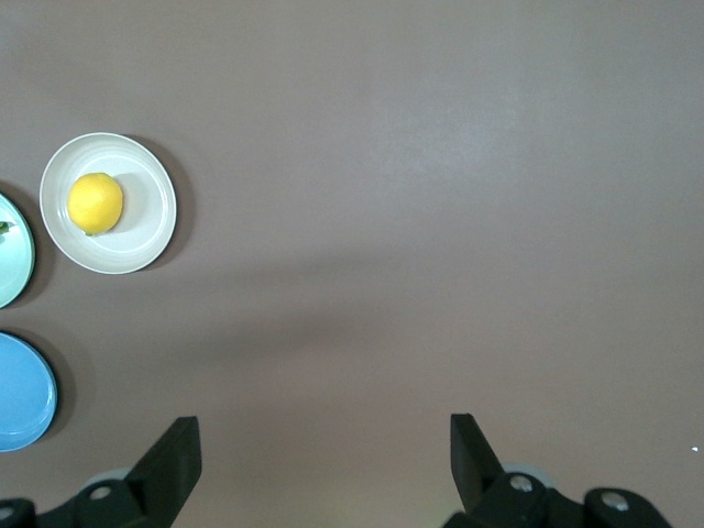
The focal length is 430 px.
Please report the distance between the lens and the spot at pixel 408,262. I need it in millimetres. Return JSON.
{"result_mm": 608}
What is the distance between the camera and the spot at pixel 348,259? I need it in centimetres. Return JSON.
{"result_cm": 61}
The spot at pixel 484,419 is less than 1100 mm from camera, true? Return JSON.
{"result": true}
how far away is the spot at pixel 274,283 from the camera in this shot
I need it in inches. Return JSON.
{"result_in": 25}
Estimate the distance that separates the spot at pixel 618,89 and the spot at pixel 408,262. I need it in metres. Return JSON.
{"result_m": 0.36}
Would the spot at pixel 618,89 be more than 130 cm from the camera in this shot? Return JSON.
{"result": false}
